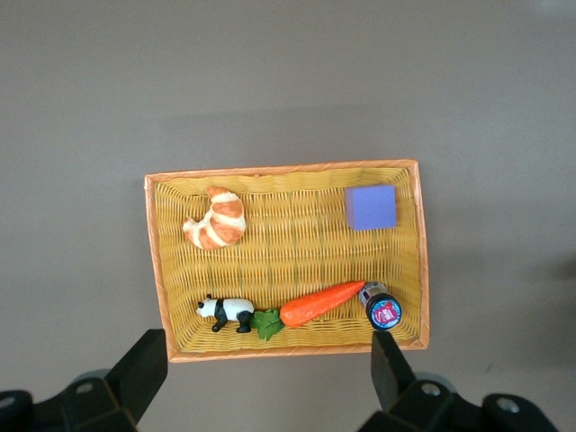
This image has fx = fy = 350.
- With respect to the gripper, is the basket at (299, 247) located on the left or on the right?
- right
- how much further does the gripper need to advance to be level with the basket at (299, 247)
I need it in inches.
- 15.8 inches
